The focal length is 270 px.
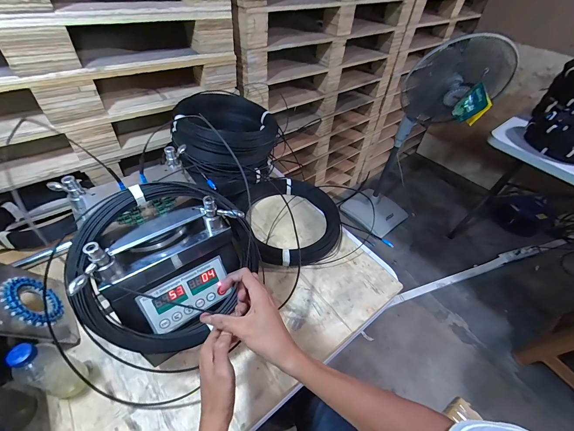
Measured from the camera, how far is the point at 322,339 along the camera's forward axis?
60.9cm

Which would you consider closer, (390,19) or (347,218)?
(390,19)

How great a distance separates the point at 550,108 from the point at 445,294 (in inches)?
51.14

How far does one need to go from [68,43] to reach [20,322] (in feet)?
2.157

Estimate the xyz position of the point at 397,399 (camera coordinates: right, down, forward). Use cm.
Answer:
(15.1, 25.2, 37.0)

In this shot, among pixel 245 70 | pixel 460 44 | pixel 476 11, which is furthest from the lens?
pixel 476 11

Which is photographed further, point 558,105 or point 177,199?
point 558,105

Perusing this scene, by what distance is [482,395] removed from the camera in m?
1.271

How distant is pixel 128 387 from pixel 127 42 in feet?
3.484

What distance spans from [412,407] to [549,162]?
5.216ft

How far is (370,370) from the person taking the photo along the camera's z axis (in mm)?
1315

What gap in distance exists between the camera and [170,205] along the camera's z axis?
0.473 m

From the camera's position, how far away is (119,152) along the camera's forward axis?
0.906 meters

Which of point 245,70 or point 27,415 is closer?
point 27,415

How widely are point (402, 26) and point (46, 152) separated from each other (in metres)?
1.745

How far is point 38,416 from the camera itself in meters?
0.477

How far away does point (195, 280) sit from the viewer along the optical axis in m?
0.501

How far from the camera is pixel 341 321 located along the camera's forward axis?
632 mm

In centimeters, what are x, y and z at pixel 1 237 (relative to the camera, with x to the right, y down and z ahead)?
(-72.0, 5.4, 68.3)

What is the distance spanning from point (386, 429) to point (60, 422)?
550mm

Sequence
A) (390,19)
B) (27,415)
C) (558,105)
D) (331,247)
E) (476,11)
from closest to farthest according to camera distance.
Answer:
(27,415), (331,247), (390,19), (558,105), (476,11)

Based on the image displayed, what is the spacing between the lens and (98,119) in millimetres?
814

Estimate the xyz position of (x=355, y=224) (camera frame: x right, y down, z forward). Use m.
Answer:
(0.505, 0.066, 1.990)
